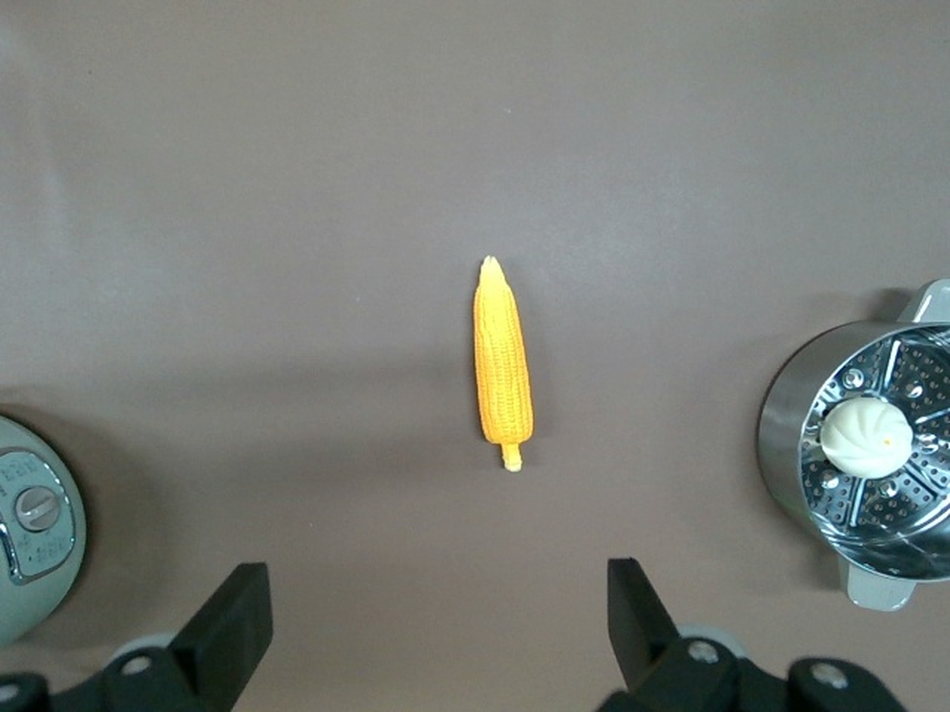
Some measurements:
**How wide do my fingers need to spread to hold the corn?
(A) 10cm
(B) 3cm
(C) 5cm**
C

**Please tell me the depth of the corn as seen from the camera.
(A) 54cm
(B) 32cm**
A

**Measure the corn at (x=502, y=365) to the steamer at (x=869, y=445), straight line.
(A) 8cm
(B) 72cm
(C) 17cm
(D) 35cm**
D

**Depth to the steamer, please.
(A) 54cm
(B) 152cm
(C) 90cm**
A

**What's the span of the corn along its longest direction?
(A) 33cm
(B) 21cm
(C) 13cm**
B

